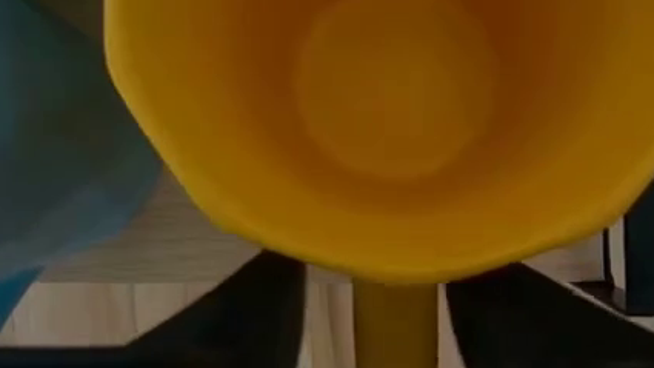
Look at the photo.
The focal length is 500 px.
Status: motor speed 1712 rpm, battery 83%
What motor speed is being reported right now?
The reported motor speed is 1712 rpm.
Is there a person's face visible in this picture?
No, there isn't.
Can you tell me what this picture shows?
A close view into a yellow-orange cup with a handle, held near dark gripper fingers above a wooden surface, with something blue at the left edge.
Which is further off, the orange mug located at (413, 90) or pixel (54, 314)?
pixel (54, 314)
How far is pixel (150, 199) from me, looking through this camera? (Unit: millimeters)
169 millimeters
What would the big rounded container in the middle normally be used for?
It looks like a cup, which is normally used for holding drinks.
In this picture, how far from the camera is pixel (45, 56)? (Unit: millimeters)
104 millimeters
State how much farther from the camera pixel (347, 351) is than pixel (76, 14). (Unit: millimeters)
138 millimeters
